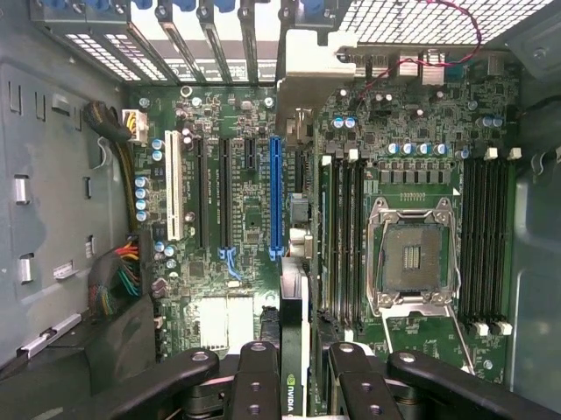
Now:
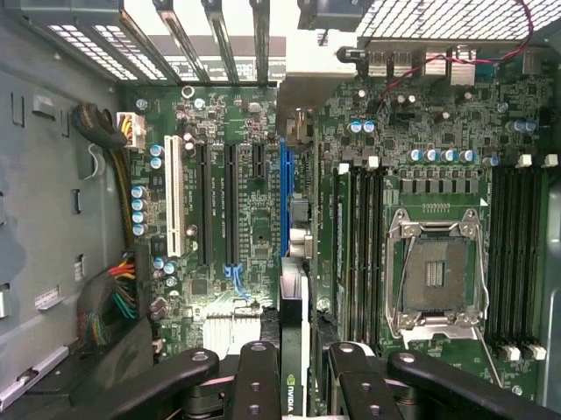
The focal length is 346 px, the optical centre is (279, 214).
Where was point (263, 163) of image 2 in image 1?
[254, 155]
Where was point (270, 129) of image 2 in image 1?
[261, 124]
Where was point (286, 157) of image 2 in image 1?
[275, 151]
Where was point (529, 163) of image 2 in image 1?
[495, 155]
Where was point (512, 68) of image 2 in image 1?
[480, 70]
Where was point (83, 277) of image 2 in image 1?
[93, 255]
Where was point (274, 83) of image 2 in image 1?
[265, 83]
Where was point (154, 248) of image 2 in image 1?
[156, 233]
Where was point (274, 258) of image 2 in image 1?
[265, 242]
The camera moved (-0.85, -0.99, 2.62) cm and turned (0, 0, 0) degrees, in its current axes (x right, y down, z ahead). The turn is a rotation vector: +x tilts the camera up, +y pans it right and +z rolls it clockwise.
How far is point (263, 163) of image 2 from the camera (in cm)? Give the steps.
Match in image 1: (254, 155)
Lens distortion: small
Without the rotation = (254, 155) rotated by (0, 0, 0) degrees = (254, 155)
Shift in x = 254 - 263 = -9 px, too small to triangulate
Depth by eye ≈ 25.4 cm
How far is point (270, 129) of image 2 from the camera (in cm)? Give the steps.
Match in image 1: (261, 124)
Lens distortion: small
Without the rotation = (261, 124) rotated by (0, 0, 0) degrees = (261, 124)
Shift in x = 261 - 270 = -9 px, too small to triangulate
Depth by eye ≈ 25.6 cm
